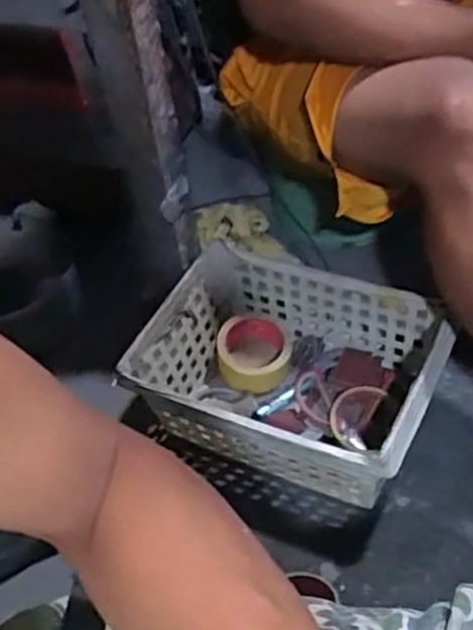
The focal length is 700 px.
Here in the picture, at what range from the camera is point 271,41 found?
0.794m

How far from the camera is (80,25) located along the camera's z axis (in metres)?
0.722

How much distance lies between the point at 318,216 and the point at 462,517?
567mm

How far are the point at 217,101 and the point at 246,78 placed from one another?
0.720 meters

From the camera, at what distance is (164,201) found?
2.649 feet

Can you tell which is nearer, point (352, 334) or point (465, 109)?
point (465, 109)

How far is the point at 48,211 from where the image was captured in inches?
50.00

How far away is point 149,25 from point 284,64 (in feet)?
0.555

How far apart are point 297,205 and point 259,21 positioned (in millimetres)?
449

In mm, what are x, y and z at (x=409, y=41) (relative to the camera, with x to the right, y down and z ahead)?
(172, -271, 702)

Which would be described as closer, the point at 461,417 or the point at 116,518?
the point at 116,518

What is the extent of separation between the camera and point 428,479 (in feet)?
2.605

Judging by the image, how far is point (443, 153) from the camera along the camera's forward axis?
24.94 inches

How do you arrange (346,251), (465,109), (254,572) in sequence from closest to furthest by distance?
1. (254,572)
2. (465,109)
3. (346,251)

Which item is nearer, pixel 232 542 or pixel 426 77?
pixel 232 542

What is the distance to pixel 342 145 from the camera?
74.5 cm

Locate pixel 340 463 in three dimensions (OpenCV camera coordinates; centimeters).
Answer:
(10.8, 15.3, 70.4)

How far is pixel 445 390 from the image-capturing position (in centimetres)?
91.6

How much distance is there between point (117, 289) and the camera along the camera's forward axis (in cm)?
127.1

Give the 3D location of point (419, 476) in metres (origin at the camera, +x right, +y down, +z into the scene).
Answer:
(0.215, 0.190, 0.797)

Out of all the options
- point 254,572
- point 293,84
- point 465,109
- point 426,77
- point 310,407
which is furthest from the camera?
point 310,407

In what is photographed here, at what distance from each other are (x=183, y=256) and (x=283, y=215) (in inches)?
14.98

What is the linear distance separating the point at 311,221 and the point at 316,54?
429 mm
